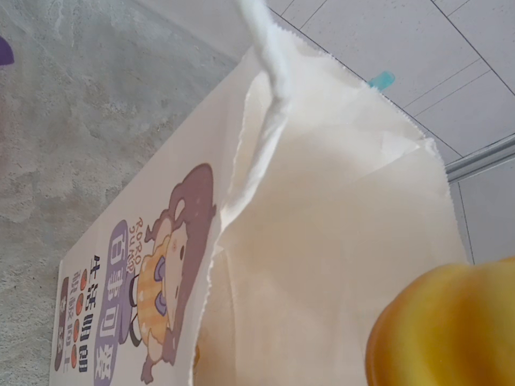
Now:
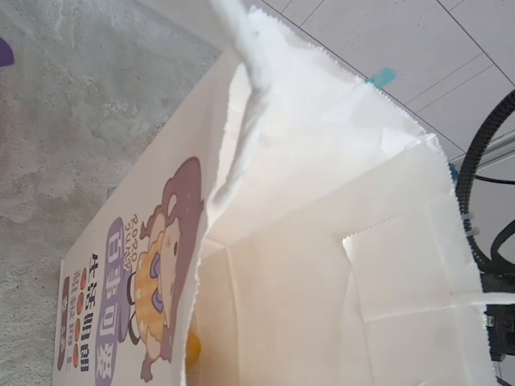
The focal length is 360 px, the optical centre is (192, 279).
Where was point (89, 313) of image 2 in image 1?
[89, 314]
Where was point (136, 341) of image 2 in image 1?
[137, 343]
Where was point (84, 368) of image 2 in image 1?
[83, 369]
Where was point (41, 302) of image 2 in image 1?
[38, 302]
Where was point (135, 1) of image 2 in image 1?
[135, 1]
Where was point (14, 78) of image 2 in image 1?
[13, 77]
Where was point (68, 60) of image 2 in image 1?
[67, 60]
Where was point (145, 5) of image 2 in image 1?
[145, 6]
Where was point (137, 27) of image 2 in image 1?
[137, 27]
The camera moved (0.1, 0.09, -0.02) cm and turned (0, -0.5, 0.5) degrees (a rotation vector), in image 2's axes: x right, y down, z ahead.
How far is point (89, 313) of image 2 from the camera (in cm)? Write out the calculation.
In image 1: (89, 314)
Lens distortion: small
Corrected for the turn = (89, 314) rotated by (0, 0.5, -0.5) degrees = (93, 315)
Disparity in x = 93 - 89 = 4 px, too small to triangulate
Estimated depth: about 21.7 cm
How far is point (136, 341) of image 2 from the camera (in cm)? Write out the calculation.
In image 1: (137, 343)
Lens distortion: small
Corrected for the turn = (137, 343) rotated by (0, 0.5, -0.5) degrees = (141, 343)
Disparity in x = 141 - 136 = 5 px, too small to triangulate
Estimated depth: about 13.7 cm
